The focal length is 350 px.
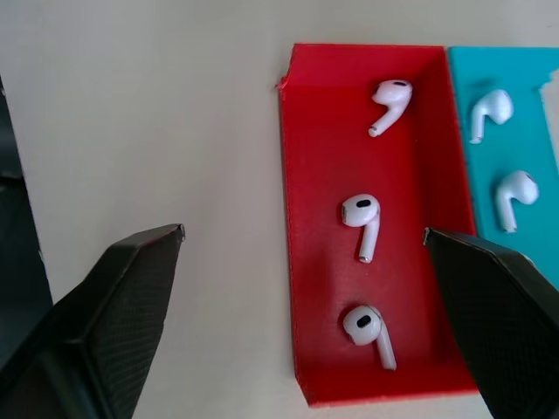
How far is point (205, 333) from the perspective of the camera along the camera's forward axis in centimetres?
17.0

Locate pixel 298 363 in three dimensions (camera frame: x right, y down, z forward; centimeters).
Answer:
(1.2, 7.8, 17.4)

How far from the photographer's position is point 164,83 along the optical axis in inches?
7.68

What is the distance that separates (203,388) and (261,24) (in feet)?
0.673

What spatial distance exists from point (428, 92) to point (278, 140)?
0.094 metres

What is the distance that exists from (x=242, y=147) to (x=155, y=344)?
0.428 feet

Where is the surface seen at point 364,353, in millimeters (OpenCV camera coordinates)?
(47, 76, 180)

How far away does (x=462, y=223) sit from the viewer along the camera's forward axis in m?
0.184

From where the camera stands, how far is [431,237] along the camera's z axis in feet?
0.320

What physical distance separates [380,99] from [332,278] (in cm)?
11.0

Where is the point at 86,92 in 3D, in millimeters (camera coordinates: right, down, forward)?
(-104, -65, 189)

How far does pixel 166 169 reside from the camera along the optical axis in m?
0.185

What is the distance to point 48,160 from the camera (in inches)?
7.13

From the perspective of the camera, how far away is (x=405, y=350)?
0.181m

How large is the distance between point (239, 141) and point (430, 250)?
124mm

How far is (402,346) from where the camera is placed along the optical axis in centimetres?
18.2

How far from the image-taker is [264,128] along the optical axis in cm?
19.6

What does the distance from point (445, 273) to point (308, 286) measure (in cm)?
10.1
